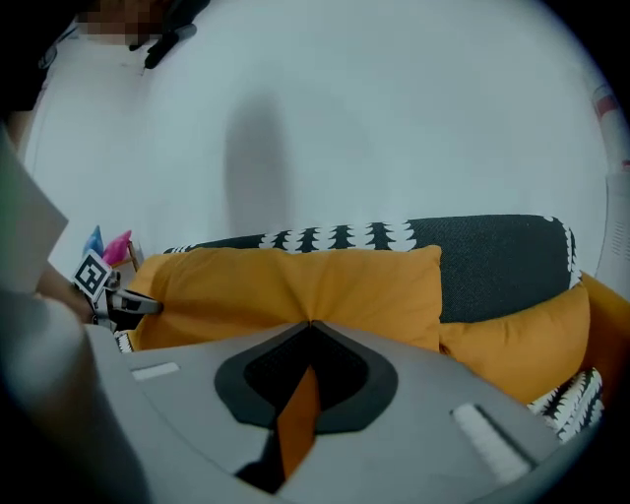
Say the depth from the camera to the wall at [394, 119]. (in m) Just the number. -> 0.204
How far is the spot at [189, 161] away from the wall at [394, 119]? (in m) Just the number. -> 0.668
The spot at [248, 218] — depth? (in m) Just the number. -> 0.372
